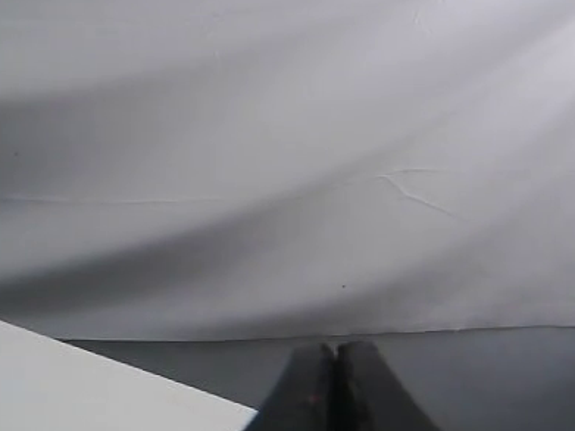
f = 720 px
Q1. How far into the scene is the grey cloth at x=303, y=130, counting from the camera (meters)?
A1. 0.901 m

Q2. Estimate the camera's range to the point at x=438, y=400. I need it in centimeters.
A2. 102.9 cm

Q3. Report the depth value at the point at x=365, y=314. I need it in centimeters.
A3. 97.5 cm

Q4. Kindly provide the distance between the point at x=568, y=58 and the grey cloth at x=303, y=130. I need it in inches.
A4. 13.6 in

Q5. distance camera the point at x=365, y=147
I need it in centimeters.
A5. 91.3 cm

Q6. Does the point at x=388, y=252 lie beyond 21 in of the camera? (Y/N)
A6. Y

